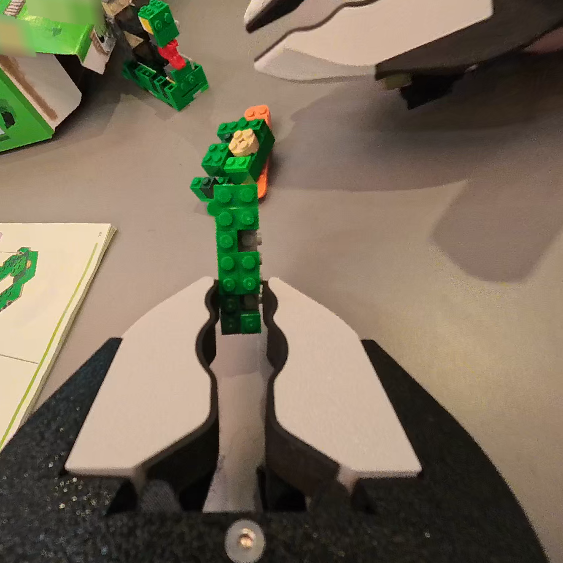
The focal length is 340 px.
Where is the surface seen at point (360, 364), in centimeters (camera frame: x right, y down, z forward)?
(1.9, 2.2, 8.9)

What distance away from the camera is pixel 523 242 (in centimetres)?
16.1

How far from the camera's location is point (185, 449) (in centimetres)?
6.3

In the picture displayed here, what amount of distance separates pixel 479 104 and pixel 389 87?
0.06m

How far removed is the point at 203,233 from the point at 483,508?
176 mm

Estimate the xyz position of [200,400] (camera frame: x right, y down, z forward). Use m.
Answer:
(-0.019, 0.027, 0.073)

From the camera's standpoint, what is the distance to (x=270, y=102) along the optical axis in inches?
9.74

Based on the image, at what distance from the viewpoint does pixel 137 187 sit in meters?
0.23

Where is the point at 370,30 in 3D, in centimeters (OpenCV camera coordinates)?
(3.4, -10.0, 15.1)

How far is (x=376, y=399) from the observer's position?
79 millimetres

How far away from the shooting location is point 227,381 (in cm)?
15.3

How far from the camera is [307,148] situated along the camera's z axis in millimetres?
217

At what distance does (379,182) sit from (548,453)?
137mm

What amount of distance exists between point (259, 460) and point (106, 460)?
0.290 feet

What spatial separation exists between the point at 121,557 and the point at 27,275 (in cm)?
22.9

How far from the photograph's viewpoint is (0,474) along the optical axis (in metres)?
0.05

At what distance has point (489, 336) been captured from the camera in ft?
0.47
